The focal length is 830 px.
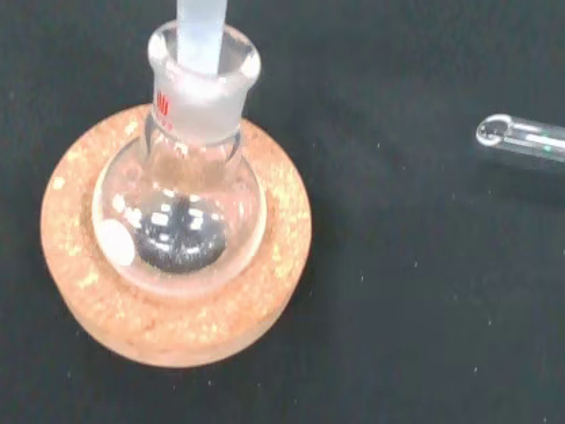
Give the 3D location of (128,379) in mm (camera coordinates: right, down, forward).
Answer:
(-47, 51, 254)

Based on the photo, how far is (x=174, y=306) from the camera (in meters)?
0.238

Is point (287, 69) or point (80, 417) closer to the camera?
point (80, 417)

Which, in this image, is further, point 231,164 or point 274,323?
point 274,323

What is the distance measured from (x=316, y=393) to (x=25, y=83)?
5.62 inches

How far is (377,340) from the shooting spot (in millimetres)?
268

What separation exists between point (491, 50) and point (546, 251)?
8.2 centimetres

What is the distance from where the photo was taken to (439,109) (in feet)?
1.000

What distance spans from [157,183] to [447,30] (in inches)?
5.76

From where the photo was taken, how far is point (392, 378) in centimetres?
26.4

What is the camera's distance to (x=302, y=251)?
0.251 m

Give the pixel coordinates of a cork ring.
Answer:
[86, 289]

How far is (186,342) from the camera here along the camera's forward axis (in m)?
0.234

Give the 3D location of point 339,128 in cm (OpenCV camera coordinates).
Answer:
(2.0, -3.0, 29.6)

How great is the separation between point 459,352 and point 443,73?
10.7 centimetres

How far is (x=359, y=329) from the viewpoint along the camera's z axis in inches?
10.58

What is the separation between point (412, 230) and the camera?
285 mm

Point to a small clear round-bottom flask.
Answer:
(180, 201)

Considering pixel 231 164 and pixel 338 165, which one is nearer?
pixel 231 164
